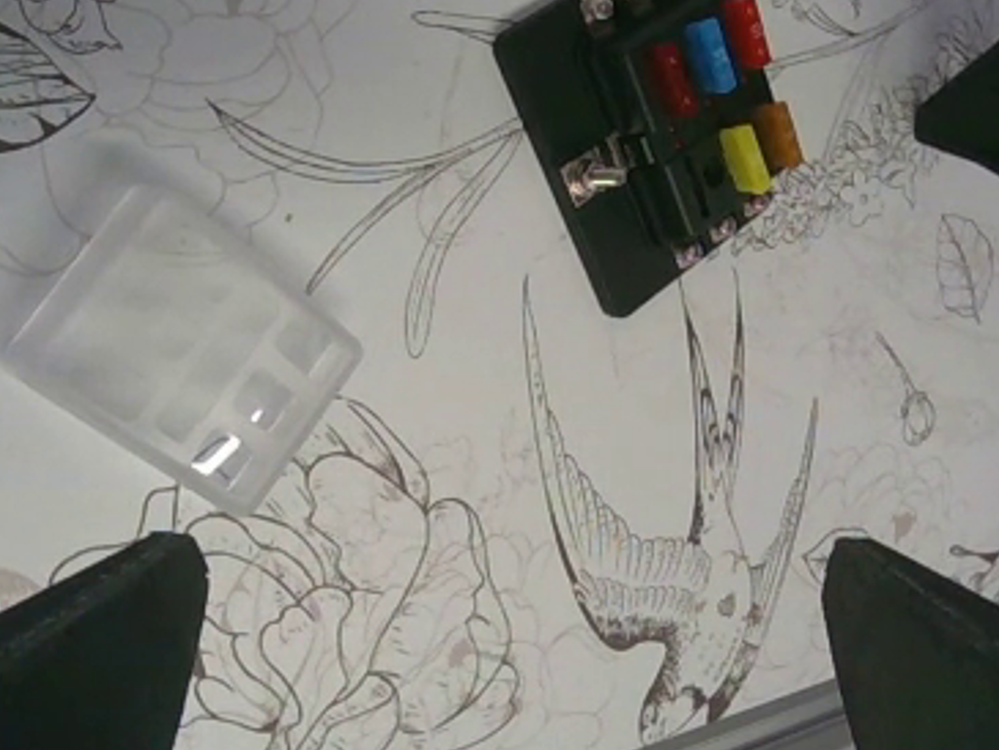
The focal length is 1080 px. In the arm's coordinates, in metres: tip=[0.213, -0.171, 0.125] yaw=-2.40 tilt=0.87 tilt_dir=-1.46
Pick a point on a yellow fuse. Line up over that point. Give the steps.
Yellow fuse: pixel (737, 143)
Going straight down, the gripper lands at: (201, 416)
Gap right in the picture ≈ 0.142 m
Gap up in the picture ≈ 0.063 m
Picture right, in the arm's axes = (cos(yaw), sin(yaw)) = (cos(-2.40), sin(-2.40)) = (-0.737, -0.675)
Picture up, in the arm's axes = (-sin(yaw), cos(yaw)) = (0.675, -0.737)
Move = gap right × picture right + gap up × picture up = 0.142 × (-0.737, -0.675) + 0.063 × (0.675, -0.737) = (-0.062, -0.142) m
Goal = tip + move = (0.213, -0.171) + (-0.062, -0.142) = (0.151, -0.313) m
Length of the move = √((-0.062)² + (-0.142)²) = 0.155 m
Lined up before the move (within 0.02 m)? 0.155 ≥ 0.02, so no
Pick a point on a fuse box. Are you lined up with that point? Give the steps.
Fuse box: pixel (660, 130)
Going straight down, the gripper lands at: (201, 416)
Gap right in the picture ≈ 0.121 m
Gap up in the picture ≈ 0.065 m
Picture right, in the arm's axes = (cos(yaw), sin(yaw)) = (cos(-2.40), sin(-2.40)) = (-0.737, -0.675)
Picture up, in the arm's axes = (-sin(yaw), cos(yaw)) = (0.675, -0.737)
Move = gap right × picture right + gap up × picture up = 0.121 × (-0.737, -0.675) + 0.065 × (0.675, -0.737) = (-0.045, -0.130) m
Goal = tip + move = (0.213, -0.171) + (-0.045, -0.130) = (0.168, -0.301) m
Length of the move = √((-0.045)² + (-0.130)²) = 0.138 m
Lined up (within 0.02 m)? 0.138 ≥ 0.02, so no
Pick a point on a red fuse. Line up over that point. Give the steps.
Red fuse: pixel (745, 34)
Going straight down, the gripper lands at: (201, 416)
Gap right in the picture ≈ 0.143 m
Gap up in the picture ≈ 0.090 m
Picture right, in the arm's axes = (cos(yaw), sin(yaw)) = (cos(-2.40), sin(-2.40)) = (-0.737, -0.675)
Picture up, in the arm's axes = (-sin(yaw), cos(yaw)) = (0.675, -0.737)
Move = gap right × picture right + gap up × picture up = 0.143 × (-0.737, -0.675) + 0.090 × (0.675, -0.737) = (-0.045, -0.163) m
Goal = tip + move = (0.213, -0.171) + (-0.045, -0.163) = (0.168, -0.334) m
Length of the move = √((-0.045)² + (-0.163)²) = 0.169 m
Lined up before the move (within 0.02 m)? 0.169 ≥ 0.02, so no
